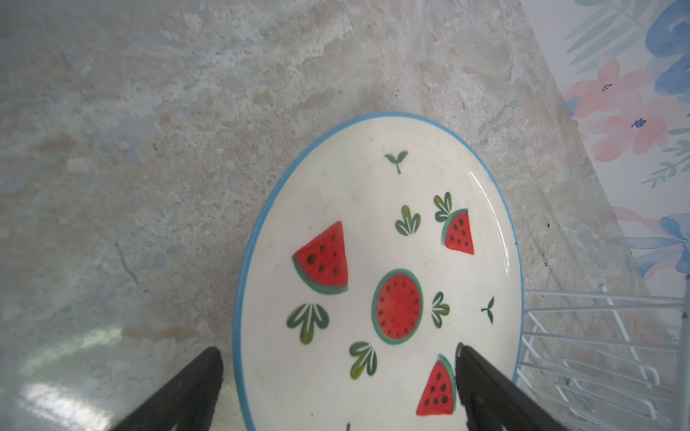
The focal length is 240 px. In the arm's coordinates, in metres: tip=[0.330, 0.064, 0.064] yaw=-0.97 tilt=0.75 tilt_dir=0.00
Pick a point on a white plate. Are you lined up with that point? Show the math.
White plate: at (343, 183)
Spot straight below the gripper: (310, 339)
Gap right in the picture ~ 0.017 m
Gap up in the picture ~ 0.074 m
Picture right, in the arm's axes = (cos(yaw), sin(yaw)) = (cos(-0.97), sin(-0.97)) = (0.565, -0.825)
Picture up, in the arm's axes = (-sin(yaw), cos(yaw)) = (0.825, 0.565)
Move = gap right * picture right + gap up * picture up = 0.017 * (0.565, -0.825) + 0.074 * (0.825, 0.565) = (0.071, 0.028) m
Goal = tip + move = (0.330, 0.064) + (0.071, 0.028) = (0.401, 0.092) m
Length of the move = sqrt(0.071**2 + 0.028**2) = 0.076 m
Lined up (within 0.02 m)? 0.076 >= 0.02, so no
